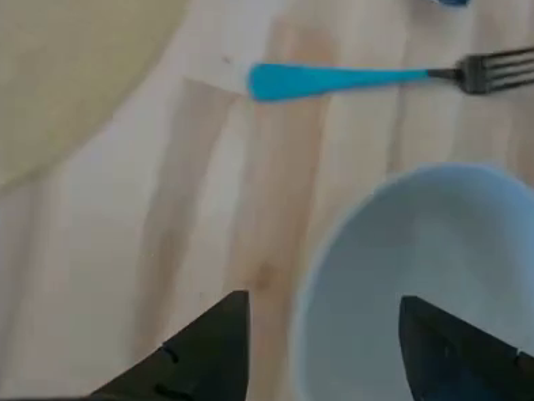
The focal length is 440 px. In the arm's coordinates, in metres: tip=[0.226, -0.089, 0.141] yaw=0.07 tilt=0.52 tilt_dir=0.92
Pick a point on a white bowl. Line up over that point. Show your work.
White bowl: at (436, 253)
Where the gripper would land: (218, 280)
Offset right in the picture ≈ 0.143 m
Offset up in the picture ≈ 0.014 m
Picture right, in the arm's axes = (cos(yaw), sin(yaw)) = (cos(0.07), sin(0.07)) = (0.998, 0.070)
Picture up, in the arm's axes = (-sin(yaw), cos(yaw)) = (-0.070, 0.998)
Move = offset right × picture right + offset up × picture up = 0.143 × (0.998, 0.070) + 0.014 × (-0.070, 0.998) = (0.142, 0.024) m
Target = tip + move = (0.226, -0.089) + (0.142, 0.024) = (0.368, -0.065) m
Distance to move = √(0.142² + 0.024²) = 0.144 m
Lined up before moving (within 0.02 m)? 0.144 ≥ 0.02, so no
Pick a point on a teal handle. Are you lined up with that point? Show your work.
Teal handle: at (279, 82)
Where the gripper would land: (218, 280)
Offset right in the picture ≈ 0.033 m
Offset up in the picture ≈ 0.112 m
Picture right, in the arm's axes = (cos(yaw), sin(yaw)) = (cos(0.07), sin(0.07)) = (0.998, 0.070)
Picture up, in the arm's axes = (-sin(yaw), cos(yaw)) = (-0.070, 0.998)
Move = offset right × picture right + offset up × picture up = 0.033 × (0.998, 0.070) + 0.112 × (-0.070, 0.998) = (0.025, 0.114) m
Target = tip + move = (0.226, -0.089) + (0.025, 0.114) = (0.251, 0.025) m
Distance to move = √(0.025² + 0.114²) = 0.117 m
Lined up (within 0.02 m)? 0.117 ≥ 0.02, so no
